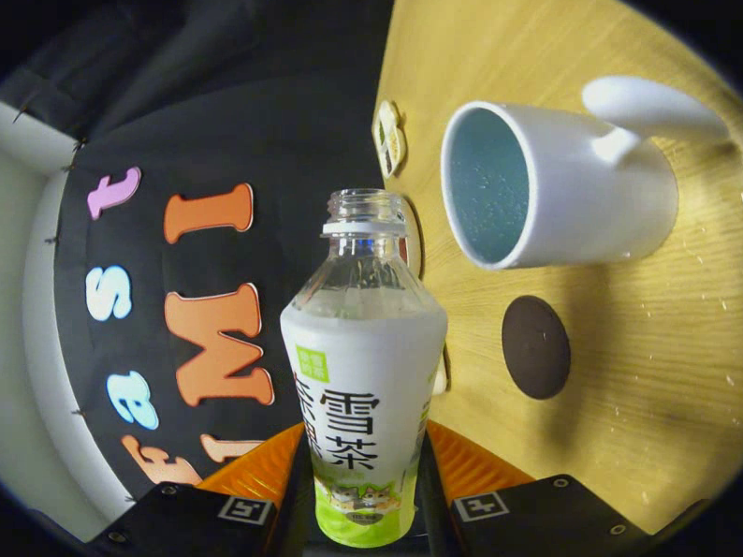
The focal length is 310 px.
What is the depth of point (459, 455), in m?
0.105
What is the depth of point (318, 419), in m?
0.100
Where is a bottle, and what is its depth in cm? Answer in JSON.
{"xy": [362, 317], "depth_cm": 8.7}
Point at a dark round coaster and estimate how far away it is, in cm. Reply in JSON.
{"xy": [532, 329], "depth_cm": 21.5}
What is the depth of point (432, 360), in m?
0.097
